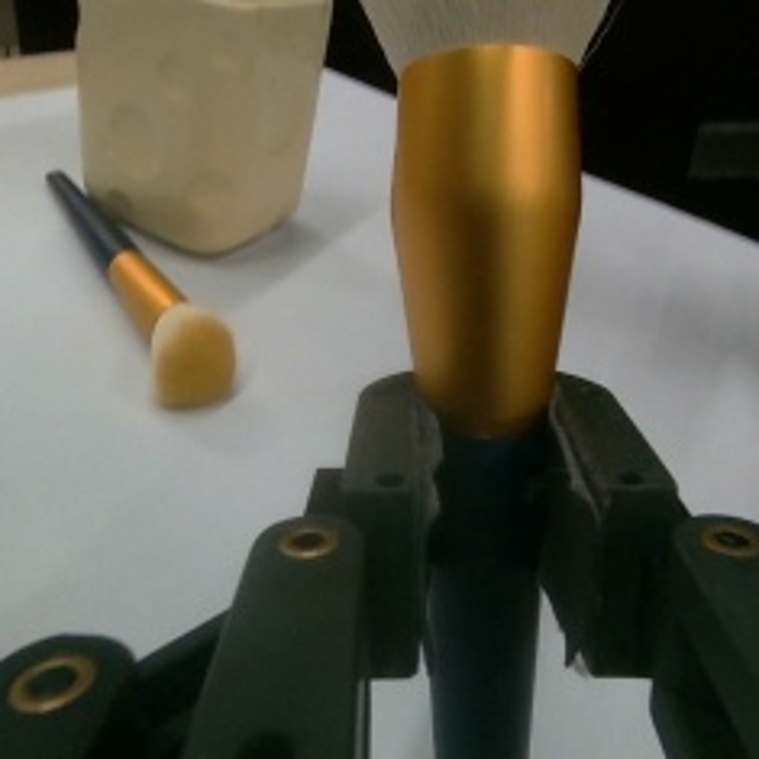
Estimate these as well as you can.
Is this statement true or false: the gold ferrule at (486, 150) is not to the right of the smaller brush at (188, 331)? Answer in JSON. Answer: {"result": "false"}
Which side of the gold ferrule at (486, 150), right or left from the camera's view, is farther from the smaller brush at (188, 331) for a hand to reach in? Answer in JSON. Answer: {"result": "right"}
Advising a photographer using on-camera flash on two matching objects: which risks being underexposed, the smaller brush at (188, 331) or the gold ferrule at (486, 150)? Answer in JSON. Answer: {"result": "the smaller brush"}
